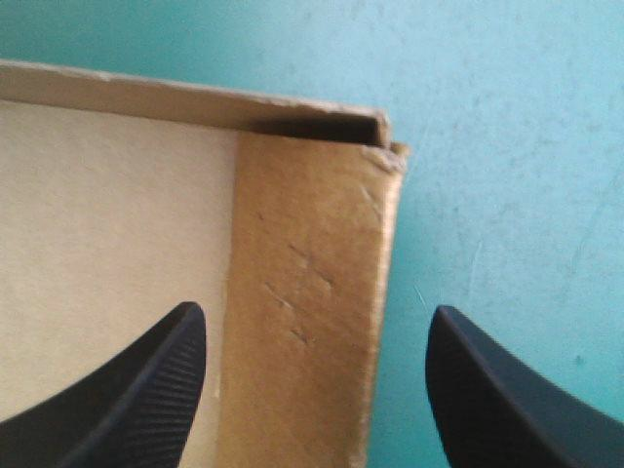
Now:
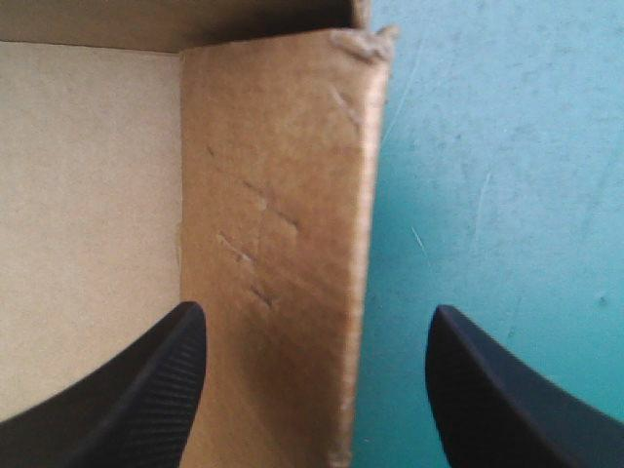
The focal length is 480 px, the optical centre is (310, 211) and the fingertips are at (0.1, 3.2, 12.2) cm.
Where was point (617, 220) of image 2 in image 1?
[591, 288]
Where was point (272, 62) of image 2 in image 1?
[316, 159]
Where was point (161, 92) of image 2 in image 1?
[213, 161]
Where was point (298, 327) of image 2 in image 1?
[328, 360]
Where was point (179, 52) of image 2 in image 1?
[234, 131]
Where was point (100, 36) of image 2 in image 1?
[159, 112]
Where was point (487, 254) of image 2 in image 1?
[479, 312]
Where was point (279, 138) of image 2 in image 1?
[319, 216]
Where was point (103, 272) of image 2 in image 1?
[147, 311]
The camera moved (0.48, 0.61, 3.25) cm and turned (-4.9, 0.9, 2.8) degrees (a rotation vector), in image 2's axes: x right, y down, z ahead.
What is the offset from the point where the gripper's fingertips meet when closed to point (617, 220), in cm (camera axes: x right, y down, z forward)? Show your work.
Match in image 1: (591, 288)
Lens distortion: small
With the camera's turn undone = (591, 288) rotated by (4.9, -0.9, -2.8) degrees = (581, 233)
Disparity in x = 581 - 617 = -36 px
Pixels from centre = 581 - 310 = 271 px
Depth = (focal length · move right - pixels from centre · move ahead) / disparity = (480 · 0.48 - 271 · 3.25) / (-36) = (230.4 - 880.75) / (-36) = -650.35 / (-36) = 18.1 cm
Right of the camera ≈ 11.4 cm
Down from the camera ≈ 0.4 cm
Offset = (right, down, depth) - fingertips = (11.4, 0.4, 18.1) - (0.1, 3.2, 12.2) = (11.3, -2.8, 5.9) cm
Between the fingers? no
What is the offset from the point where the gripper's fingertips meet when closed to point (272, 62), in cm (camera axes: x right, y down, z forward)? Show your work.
Match in image 1: (316, 159)
Lens distortion: small
With the camera's turn undone = (316, 159) rotated by (4.9, -0.9, -2.8) degrees = (305, 117)
Disparity in y = 117 - 62 = 55 px
Pixels from centre = 117 - 211 = -94 px
Depth = (focal length · move down - pixels from centre · move ahead) / disparity = (480 · 0.61 - (-94) · 3.25) / 55 = (292.8 - (-305.5)) / 55 = 598.3 / 55 = 10.9 cm
Right of the camera = (x - centre x) · depth / focal length = (272 - 310) · 10.9 / 480 = -0.9 cm
Down from the camera = (y - centre y) · depth / focal length = (62 - 211) · 10.9 / 480 = -3.4 cm
Offset = (right, down, depth) - fingertips = (-0.9, -3.4, 10.9) - (0.1, 3.2, 12.2) = (-1.0, -6.6, -1.3) cm
Between the fingers? no
